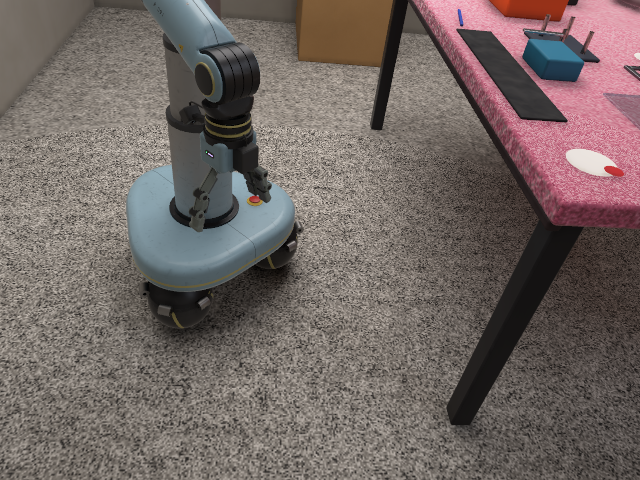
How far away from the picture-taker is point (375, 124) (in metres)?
2.451

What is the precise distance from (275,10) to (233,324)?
2.614 meters

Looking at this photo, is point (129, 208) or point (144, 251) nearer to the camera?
point (144, 251)

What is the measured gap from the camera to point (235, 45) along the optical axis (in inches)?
25.57

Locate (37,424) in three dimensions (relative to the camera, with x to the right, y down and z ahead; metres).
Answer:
(-0.673, 0.440, 1.219)

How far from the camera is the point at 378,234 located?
188.3 centimetres

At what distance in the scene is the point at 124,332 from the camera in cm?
144.2

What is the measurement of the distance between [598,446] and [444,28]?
118.1 centimetres

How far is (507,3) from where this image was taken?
1.505 metres

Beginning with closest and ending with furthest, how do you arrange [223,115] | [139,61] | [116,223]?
[223,115] < [116,223] < [139,61]

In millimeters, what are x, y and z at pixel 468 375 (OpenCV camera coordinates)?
(356, 325, 1226)

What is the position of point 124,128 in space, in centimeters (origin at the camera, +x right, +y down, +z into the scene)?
(-86.0, -49.1, 225.0)

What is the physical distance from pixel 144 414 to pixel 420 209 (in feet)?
4.120

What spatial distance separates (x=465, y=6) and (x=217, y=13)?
841 millimetres

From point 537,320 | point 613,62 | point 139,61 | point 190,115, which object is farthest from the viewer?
point 139,61

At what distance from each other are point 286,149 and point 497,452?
1.473 m

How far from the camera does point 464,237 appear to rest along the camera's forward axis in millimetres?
1922

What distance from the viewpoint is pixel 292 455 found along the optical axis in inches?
48.27

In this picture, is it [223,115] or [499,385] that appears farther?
[499,385]

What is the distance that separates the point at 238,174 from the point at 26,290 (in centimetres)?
71.7

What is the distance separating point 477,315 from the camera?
1630mm

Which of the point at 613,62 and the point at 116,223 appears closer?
the point at 613,62

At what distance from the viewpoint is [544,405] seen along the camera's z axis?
1404mm
